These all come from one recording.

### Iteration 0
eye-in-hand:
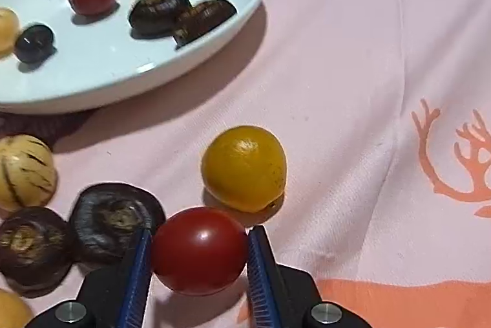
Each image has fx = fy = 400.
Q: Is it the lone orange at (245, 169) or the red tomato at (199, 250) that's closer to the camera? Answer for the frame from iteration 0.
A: red tomato

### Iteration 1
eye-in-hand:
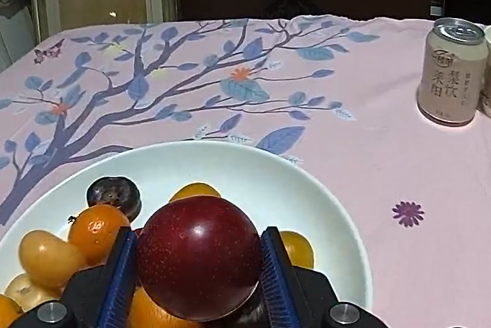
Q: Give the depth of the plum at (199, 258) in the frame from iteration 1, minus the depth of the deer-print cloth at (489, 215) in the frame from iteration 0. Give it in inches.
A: -1.7

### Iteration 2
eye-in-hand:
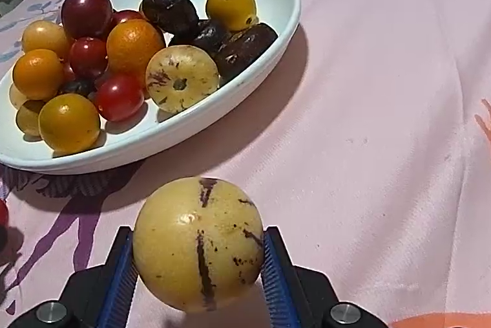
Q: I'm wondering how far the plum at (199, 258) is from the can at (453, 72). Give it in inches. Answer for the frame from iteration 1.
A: 12.4
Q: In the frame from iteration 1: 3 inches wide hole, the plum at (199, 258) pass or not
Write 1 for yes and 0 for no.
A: 1
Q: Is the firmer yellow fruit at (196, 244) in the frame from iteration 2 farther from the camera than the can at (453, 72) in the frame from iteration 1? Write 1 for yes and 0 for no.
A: 0
